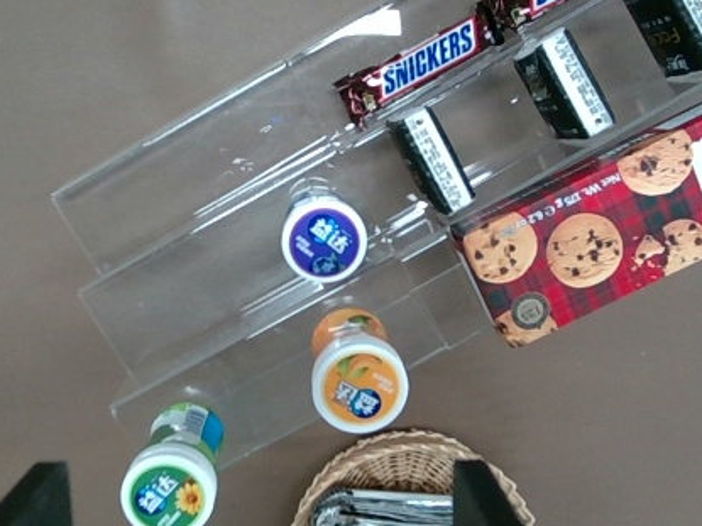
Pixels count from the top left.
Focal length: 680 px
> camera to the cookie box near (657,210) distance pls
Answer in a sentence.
From the viewpoint of this photo, the cookie box near (657,210) is 403 millimeters away.
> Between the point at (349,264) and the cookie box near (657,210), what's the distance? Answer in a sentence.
A straight line from the point at (349,264) to the cookie box near (657,210) would be 182 millimeters long.
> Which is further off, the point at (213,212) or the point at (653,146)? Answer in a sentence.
Between the point at (213,212) and the point at (653,146), the one lying at greater depth is the point at (213,212).
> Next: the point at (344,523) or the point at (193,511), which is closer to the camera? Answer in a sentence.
Between the point at (344,523) and the point at (193,511), the lens is nearest to the point at (193,511).
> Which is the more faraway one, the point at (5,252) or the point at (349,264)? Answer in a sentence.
Ranking the point at (5,252) and the point at (349,264) by depth, the farther comes out as the point at (5,252).
